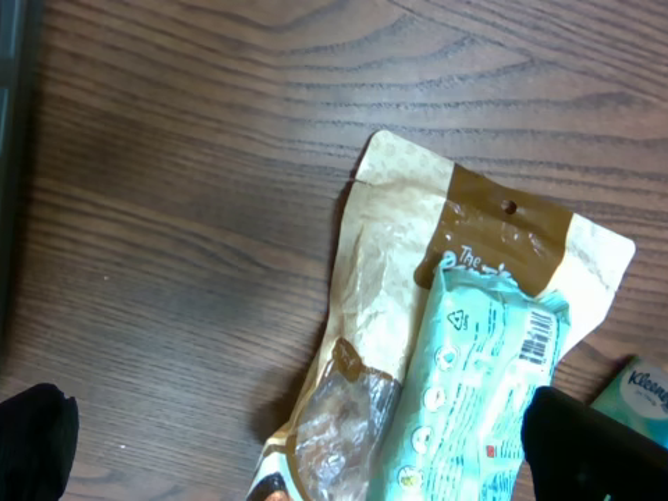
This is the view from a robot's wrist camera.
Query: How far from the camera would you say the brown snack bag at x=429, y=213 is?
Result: 21.4 centimetres
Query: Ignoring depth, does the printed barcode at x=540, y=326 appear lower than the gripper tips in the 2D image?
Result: no
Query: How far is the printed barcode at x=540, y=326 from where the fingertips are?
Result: 17.1 centimetres
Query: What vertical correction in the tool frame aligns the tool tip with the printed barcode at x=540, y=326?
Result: down: 5.4 centimetres
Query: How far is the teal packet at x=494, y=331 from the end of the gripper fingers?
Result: 14.7 centimetres
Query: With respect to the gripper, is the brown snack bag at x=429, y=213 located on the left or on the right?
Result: right
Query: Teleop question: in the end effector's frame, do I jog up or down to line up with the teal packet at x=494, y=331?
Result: down
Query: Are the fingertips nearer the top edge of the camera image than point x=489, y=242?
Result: no
